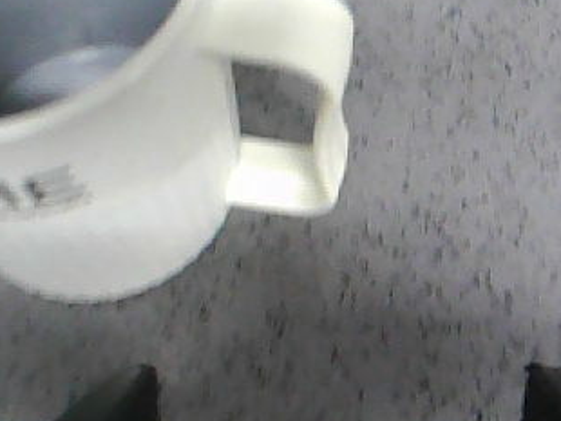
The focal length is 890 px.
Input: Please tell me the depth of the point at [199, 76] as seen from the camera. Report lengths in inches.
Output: 6.9 inches
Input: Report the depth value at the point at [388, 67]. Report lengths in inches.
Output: 10.2 inches
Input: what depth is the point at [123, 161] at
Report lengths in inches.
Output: 6.7 inches
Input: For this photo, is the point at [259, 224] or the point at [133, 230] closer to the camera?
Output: the point at [133, 230]
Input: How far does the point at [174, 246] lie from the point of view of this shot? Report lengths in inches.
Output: 8.7 inches
